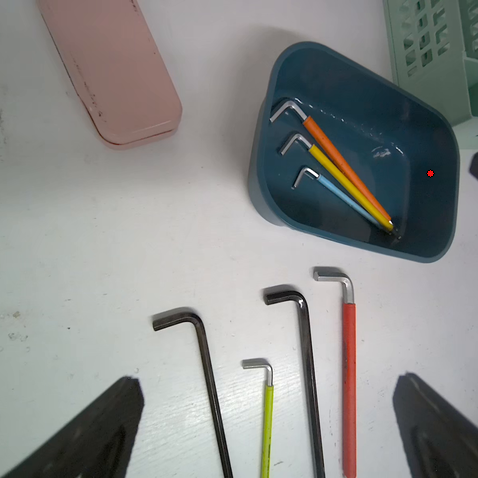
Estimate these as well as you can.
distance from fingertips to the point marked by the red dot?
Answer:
13.4 inches
